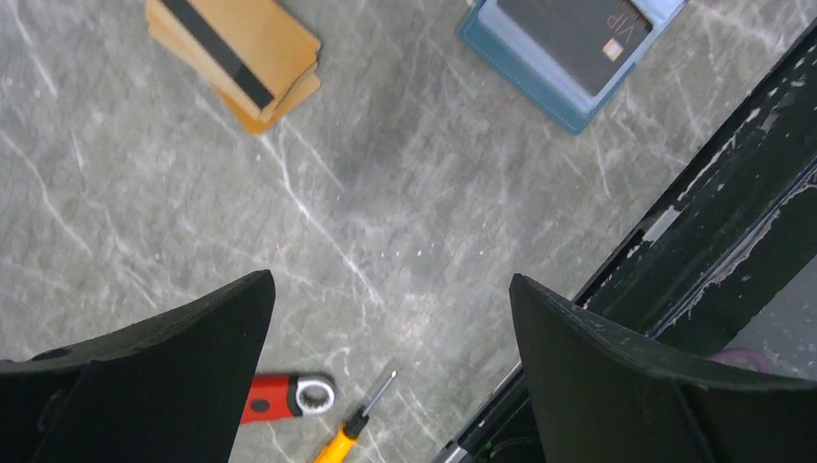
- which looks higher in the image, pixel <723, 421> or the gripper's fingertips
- The gripper's fingertips
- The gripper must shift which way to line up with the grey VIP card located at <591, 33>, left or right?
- Right
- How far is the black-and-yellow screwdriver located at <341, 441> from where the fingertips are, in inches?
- 9.0 inches
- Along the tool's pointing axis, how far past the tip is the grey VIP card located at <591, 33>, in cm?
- 17.2 centimetres
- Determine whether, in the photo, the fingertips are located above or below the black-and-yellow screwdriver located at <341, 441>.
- Above
